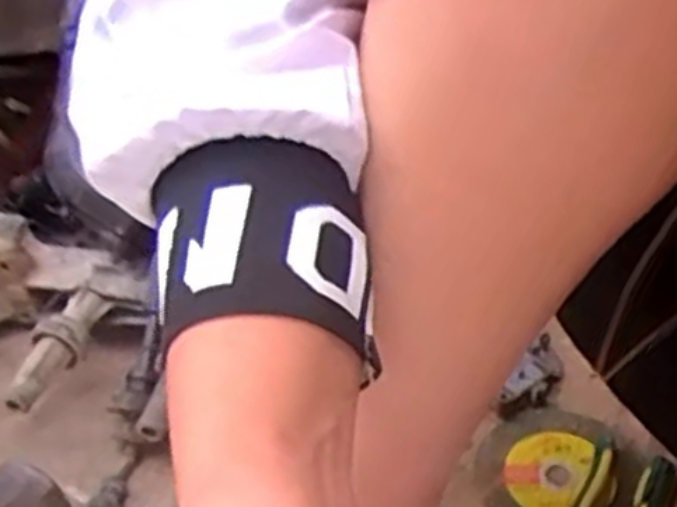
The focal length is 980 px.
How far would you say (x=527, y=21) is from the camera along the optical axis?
270 mm

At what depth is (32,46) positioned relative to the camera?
2.178 ft

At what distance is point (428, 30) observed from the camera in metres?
0.285

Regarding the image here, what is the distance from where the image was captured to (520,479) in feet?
1.882

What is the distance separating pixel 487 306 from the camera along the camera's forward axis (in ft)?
1.041

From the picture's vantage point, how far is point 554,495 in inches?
21.69

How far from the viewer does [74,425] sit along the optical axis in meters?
0.592

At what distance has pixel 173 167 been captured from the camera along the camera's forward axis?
12.00 inches

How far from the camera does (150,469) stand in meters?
0.552

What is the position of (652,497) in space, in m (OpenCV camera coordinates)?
(0.182, 0.140, 0.537)

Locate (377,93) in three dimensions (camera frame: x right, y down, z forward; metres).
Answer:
(0.013, -0.047, 0.305)

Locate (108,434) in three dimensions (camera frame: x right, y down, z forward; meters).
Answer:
(-0.135, 0.109, 0.581)
